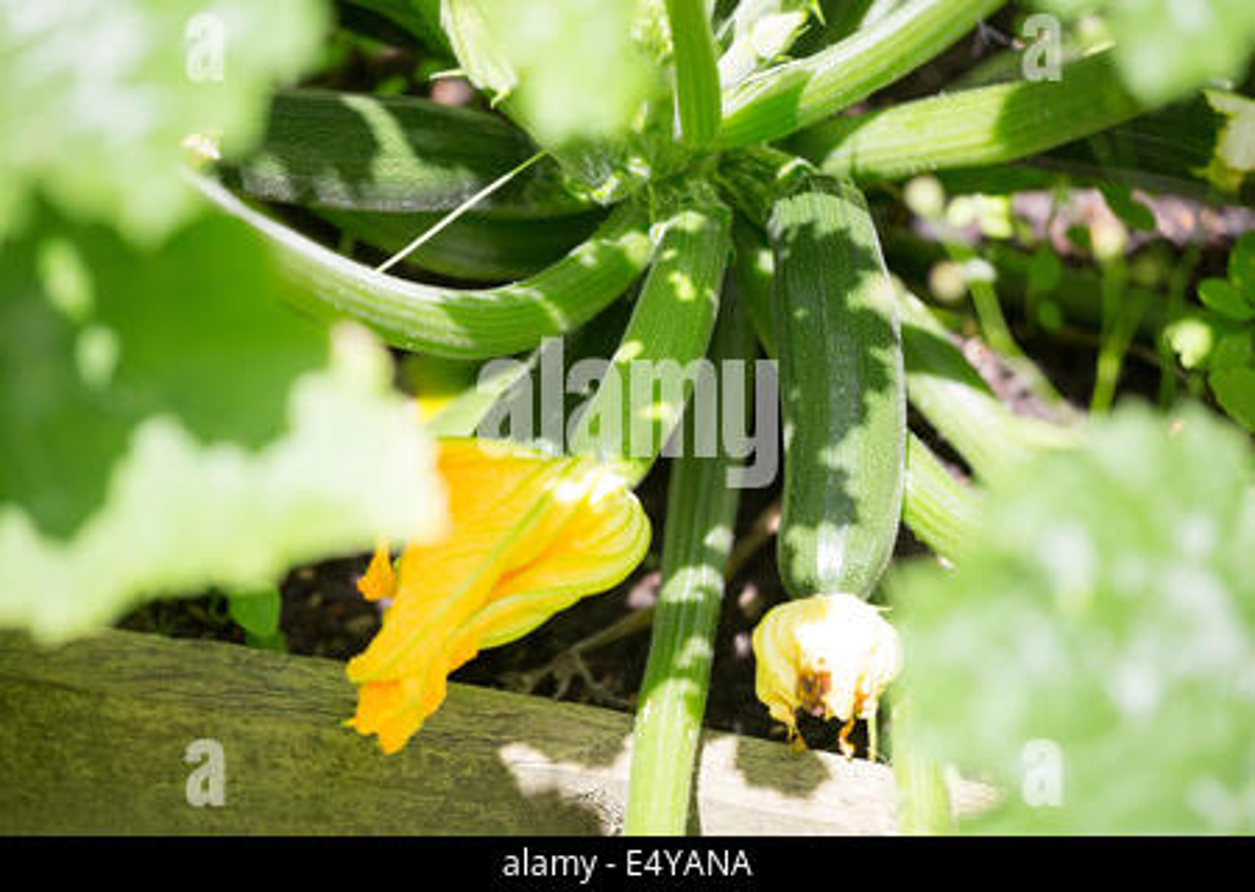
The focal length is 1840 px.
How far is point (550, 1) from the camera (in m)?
0.502
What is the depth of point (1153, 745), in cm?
48.6
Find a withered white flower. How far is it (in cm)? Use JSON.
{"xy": [824, 662], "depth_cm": 68.0}
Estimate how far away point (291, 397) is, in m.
0.471
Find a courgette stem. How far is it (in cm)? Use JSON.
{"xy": [687, 620], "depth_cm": 75.6}
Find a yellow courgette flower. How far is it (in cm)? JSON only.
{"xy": [489, 572], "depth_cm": 63.1}
